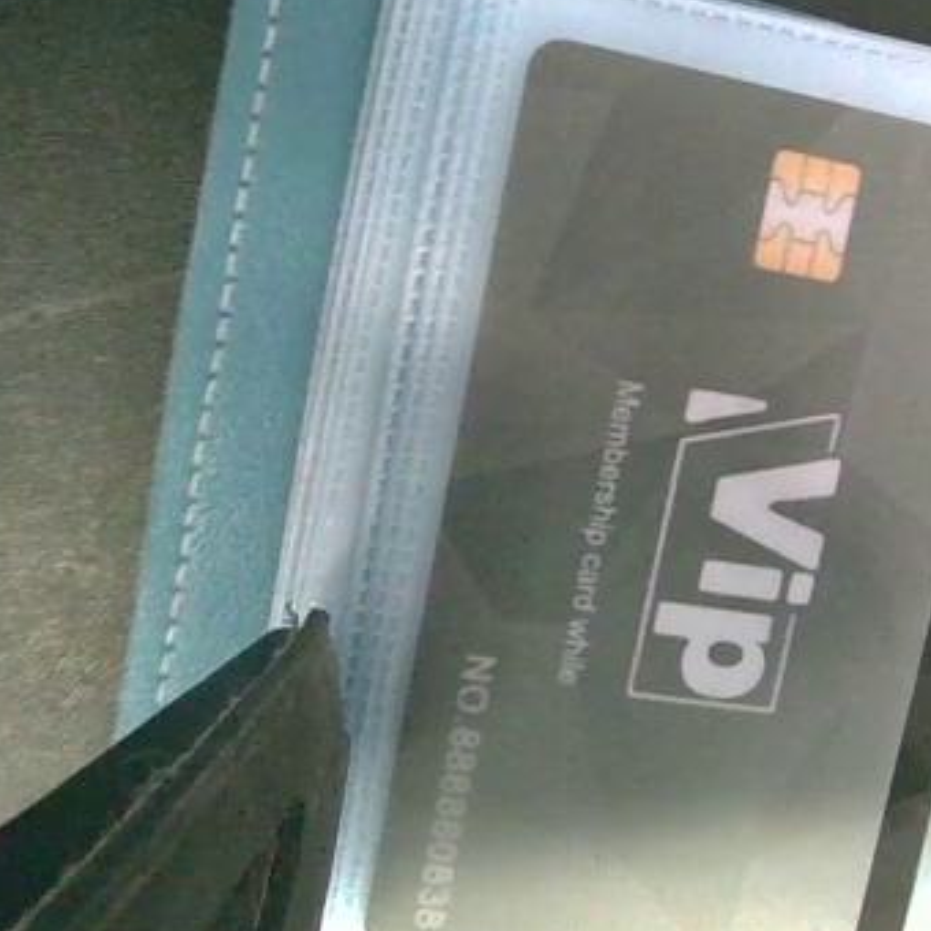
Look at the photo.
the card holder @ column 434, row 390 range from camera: 4 inches.
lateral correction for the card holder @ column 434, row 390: Left.
